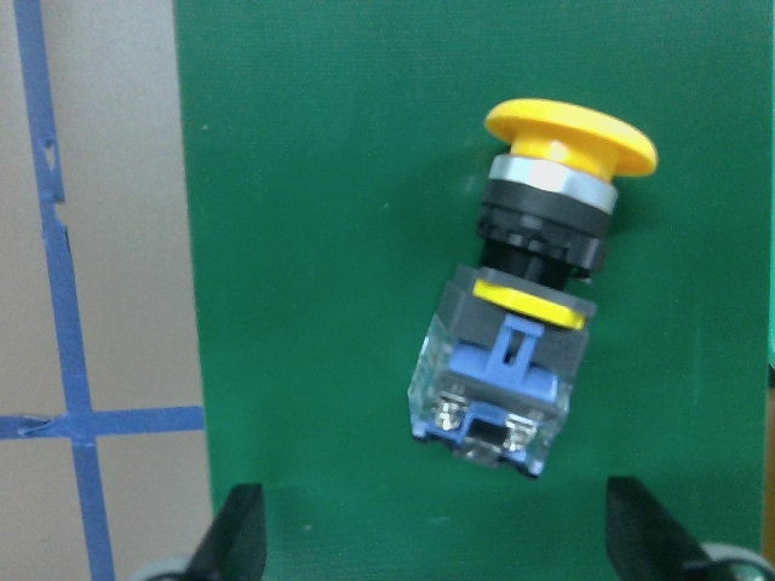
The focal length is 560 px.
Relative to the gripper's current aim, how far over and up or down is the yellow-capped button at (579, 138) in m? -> right 0.028 m, up 0.094 m
